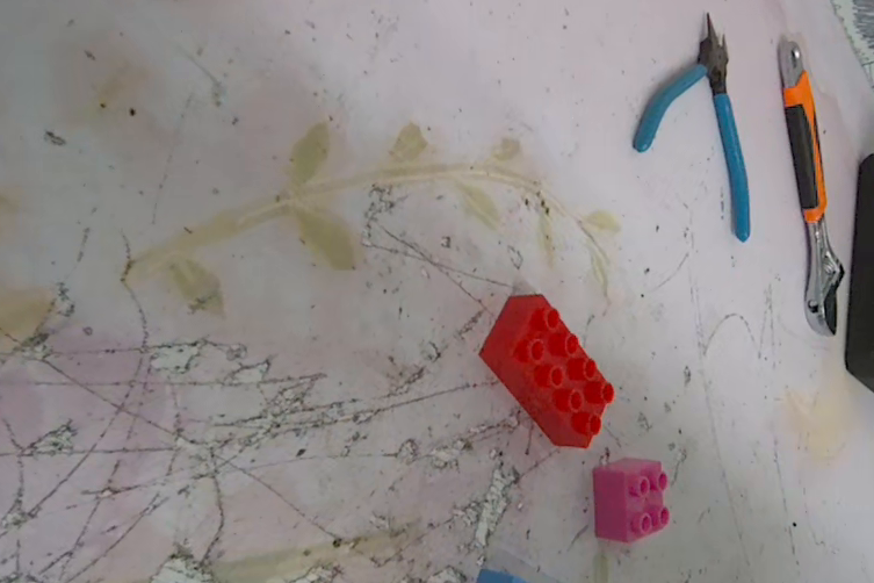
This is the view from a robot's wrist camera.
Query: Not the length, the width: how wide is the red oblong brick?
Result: Approximately 1.4 inches.
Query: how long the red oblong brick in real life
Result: Approximately 2.7 inches.
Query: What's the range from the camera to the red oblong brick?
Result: Approximately 12.9 inches.
